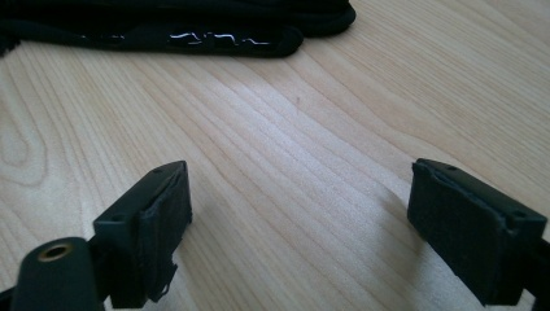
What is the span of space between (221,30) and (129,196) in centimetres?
10.3

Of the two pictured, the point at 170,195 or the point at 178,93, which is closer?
the point at 170,195

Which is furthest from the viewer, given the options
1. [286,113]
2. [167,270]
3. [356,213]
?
[286,113]

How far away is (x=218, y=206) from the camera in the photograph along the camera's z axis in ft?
0.34

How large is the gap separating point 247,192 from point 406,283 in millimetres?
63

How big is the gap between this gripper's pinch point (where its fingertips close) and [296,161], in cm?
0.5

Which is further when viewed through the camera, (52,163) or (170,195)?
(52,163)

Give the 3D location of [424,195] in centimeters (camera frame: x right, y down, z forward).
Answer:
(4.4, 1.2, 8.3)

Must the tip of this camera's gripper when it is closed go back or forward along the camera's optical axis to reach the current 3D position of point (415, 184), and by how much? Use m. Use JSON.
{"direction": "back", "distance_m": 0.026}

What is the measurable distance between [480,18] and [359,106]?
99mm

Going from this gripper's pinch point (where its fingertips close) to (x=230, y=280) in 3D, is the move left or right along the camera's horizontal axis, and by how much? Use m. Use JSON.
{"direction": "left", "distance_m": 0.024}

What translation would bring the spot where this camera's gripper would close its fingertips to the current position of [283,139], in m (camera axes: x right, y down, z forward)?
(-0.005, -0.013, 0.007)

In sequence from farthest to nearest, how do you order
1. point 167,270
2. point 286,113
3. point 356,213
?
point 286,113
point 356,213
point 167,270

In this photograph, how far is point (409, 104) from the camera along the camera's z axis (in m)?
0.13

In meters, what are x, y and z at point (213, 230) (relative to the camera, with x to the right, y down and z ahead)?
(-0.022, 0.027, 0.101)

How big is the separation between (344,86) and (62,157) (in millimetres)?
126

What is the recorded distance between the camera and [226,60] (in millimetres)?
142

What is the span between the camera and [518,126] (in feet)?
0.40

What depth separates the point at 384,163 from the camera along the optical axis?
0.11 meters

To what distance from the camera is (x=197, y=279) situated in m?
0.09

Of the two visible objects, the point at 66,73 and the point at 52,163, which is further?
the point at 66,73

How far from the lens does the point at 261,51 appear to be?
5.46 inches

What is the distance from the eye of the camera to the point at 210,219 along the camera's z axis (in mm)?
103

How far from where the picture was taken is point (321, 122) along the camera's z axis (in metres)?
0.12

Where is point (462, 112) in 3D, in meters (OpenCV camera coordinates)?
(0.085, -0.020, 0.127)

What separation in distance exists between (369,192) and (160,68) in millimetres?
113

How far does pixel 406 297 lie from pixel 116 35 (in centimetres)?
17.0
